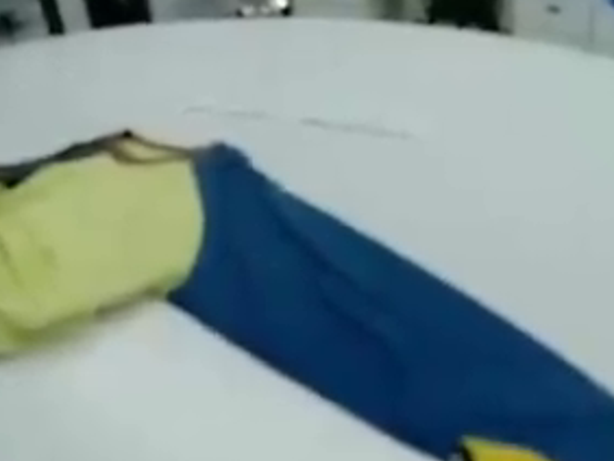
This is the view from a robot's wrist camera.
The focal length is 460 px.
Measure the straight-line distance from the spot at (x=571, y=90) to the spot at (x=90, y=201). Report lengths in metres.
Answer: 0.698 metres.
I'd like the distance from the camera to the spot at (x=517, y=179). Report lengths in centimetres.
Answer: 40.6 centimetres.
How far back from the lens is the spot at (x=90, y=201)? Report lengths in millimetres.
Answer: 391 millimetres.
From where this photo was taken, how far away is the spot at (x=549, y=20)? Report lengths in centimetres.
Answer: 183.3 centimetres.
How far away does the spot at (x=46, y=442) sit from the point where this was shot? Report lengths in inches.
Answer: 7.9 inches.
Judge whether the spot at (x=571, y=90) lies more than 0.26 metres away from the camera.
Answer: Yes.
